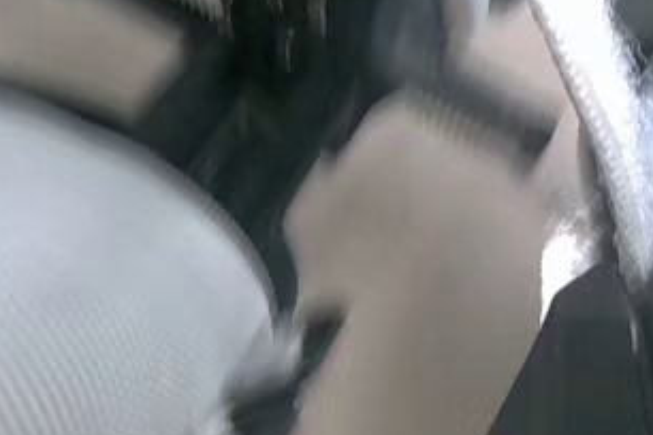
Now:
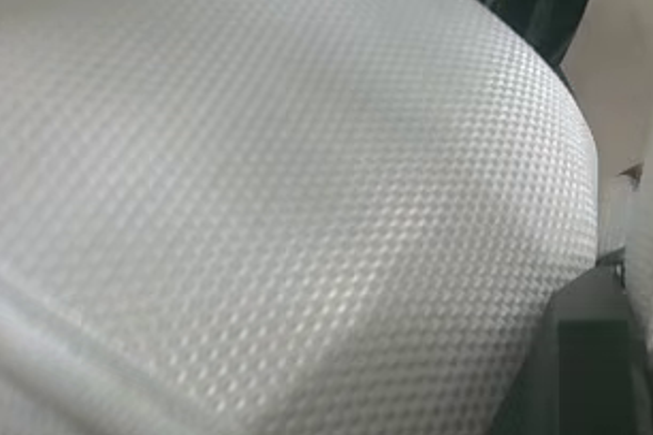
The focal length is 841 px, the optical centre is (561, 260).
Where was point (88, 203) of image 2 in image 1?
out of view
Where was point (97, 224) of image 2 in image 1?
out of view
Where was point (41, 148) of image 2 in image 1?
out of view
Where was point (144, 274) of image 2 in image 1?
out of view
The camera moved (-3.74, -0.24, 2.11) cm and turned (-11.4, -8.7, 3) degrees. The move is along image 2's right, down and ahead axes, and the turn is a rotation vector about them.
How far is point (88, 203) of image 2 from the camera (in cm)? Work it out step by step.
In image 1: out of view, so can't triangulate
Estimated depth ≈ 7.5 cm
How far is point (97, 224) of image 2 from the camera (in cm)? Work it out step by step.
In image 1: out of view, so can't triangulate
Estimated depth ≈ 7.5 cm
